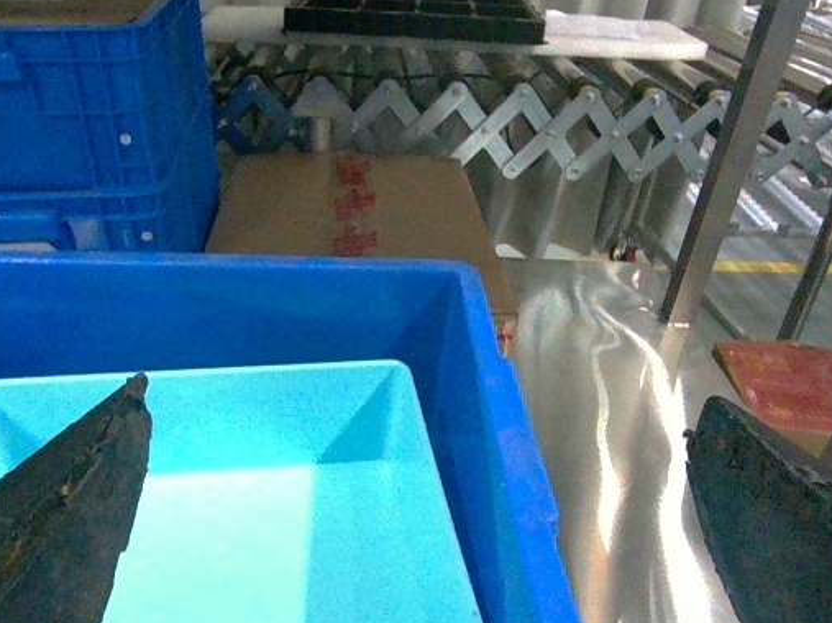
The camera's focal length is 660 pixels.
Fingertips to the blue box at (253,509): how far? No need to be exact.
=> Approximately 0.44 m.
